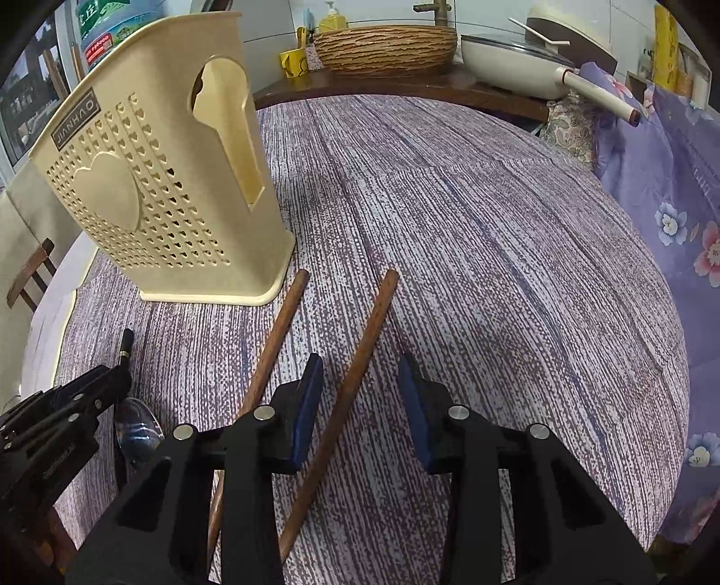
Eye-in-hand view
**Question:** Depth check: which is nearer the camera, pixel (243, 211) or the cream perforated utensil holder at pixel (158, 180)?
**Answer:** The cream perforated utensil holder at pixel (158, 180).

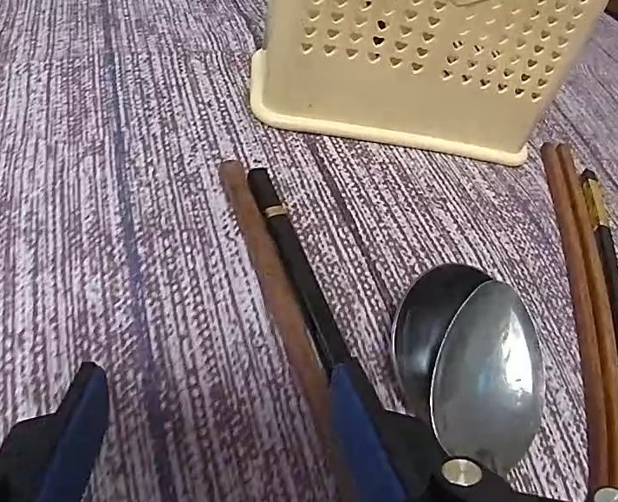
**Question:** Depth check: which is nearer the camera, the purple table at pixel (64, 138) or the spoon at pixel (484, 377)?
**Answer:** The spoon.

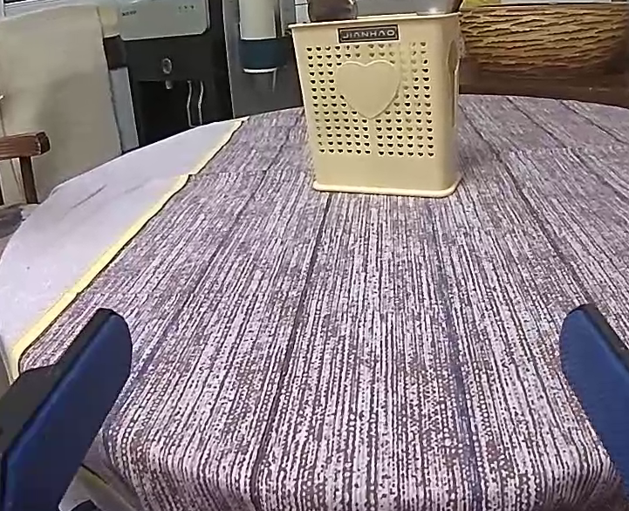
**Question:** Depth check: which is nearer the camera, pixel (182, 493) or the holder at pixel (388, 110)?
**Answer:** Pixel (182, 493).

